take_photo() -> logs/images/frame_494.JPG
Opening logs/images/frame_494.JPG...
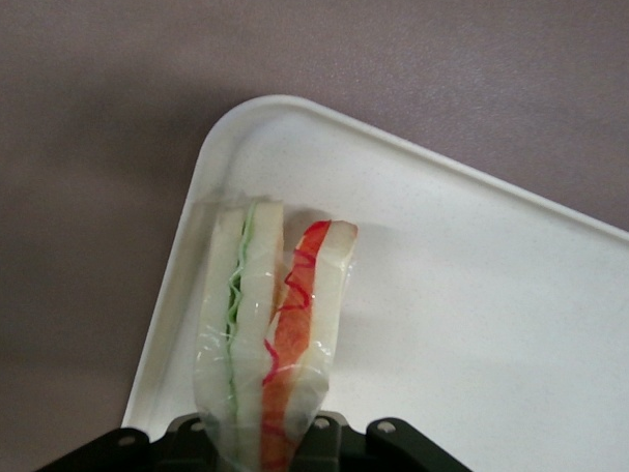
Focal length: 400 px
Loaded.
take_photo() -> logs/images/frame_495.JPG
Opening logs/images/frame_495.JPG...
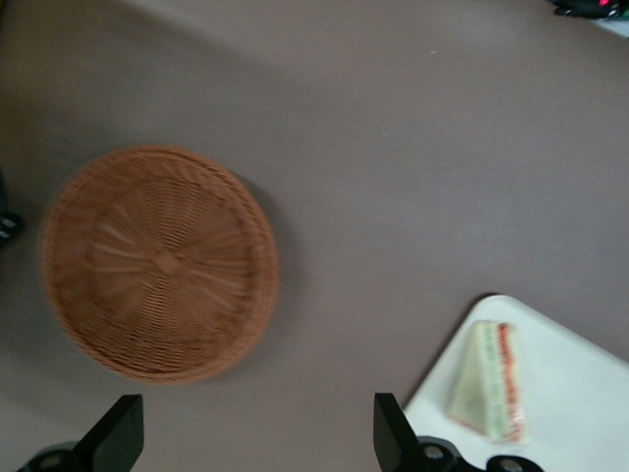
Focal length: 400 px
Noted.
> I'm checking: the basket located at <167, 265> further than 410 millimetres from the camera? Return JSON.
{"result": true}
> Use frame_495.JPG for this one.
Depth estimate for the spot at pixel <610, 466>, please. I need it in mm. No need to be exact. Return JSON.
{"result_mm": 534}
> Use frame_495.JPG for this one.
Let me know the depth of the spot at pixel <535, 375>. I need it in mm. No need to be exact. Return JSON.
{"result_mm": 524}
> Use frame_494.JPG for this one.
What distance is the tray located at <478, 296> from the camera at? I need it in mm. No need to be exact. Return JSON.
{"result_mm": 190}
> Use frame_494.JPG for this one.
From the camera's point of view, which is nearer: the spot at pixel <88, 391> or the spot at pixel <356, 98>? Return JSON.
{"result": "spot at pixel <356, 98>"}
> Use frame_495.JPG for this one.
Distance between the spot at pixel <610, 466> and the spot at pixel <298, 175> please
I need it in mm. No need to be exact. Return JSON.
{"result_mm": 566}
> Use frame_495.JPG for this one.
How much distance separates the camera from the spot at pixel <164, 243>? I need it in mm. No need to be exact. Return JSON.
{"result_mm": 516}
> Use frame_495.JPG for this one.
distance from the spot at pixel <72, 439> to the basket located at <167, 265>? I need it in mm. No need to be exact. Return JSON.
{"result_mm": 306}
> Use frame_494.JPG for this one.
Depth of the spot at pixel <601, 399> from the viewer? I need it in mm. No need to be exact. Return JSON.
{"result_mm": 207}
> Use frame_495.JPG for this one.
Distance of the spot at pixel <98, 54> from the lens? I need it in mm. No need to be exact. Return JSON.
{"result_mm": 504}
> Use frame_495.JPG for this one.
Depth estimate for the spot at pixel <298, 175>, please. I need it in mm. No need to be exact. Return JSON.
{"result_mm": 510}
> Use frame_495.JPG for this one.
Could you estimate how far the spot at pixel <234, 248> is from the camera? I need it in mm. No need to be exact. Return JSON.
{"result_mm": 511}
